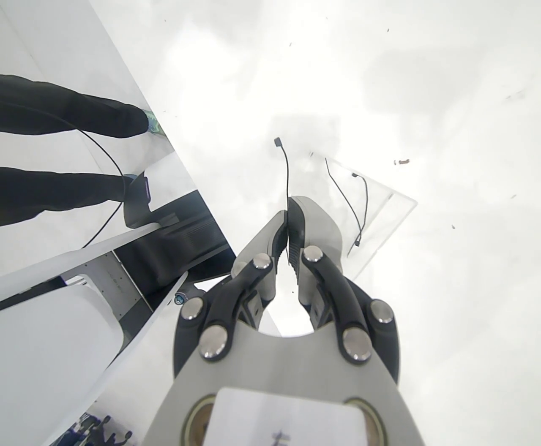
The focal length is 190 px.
How far is the spot at pixel 292,220 from where the picture was taken?
(A) 12 millimeters
(B) 24 millimeters
(C) 105 millimeters
(D) 51 millimeters
(C) 105 millimeters
what depth is the spot at pixel 315,295 at
(A) 177 millimeters
(B) 380 millimeters
(C) 83 millimeters
(C) 83 millimeters
Let me know how far beyond the spot at pixel 304,253 the spot at pixel 415,216 sits along the viewing direction.
(A) 50 millimeters
(B) 95 millimeters
(B) 95 millimeters
Tell me how far into the scene the spot at pixel 506,379 sits, measured from the camera.
(A) 104 millimeters
(B) 203 millimeters
(B) 203 millimeters
I want to know how far the spot at pixel 454,309 is from the camera.
(A) 65 millimeters
(B) 195 millimeters
(C) 113 millimeters
(B) 195 millimeters
Tell me how far into the scene the spot at pixel 423,284 sits, measured from the camera.
(A) 195 millimeters
(B) 351 millimeters
(C) 634 millimeters
(A) 195 millimeters
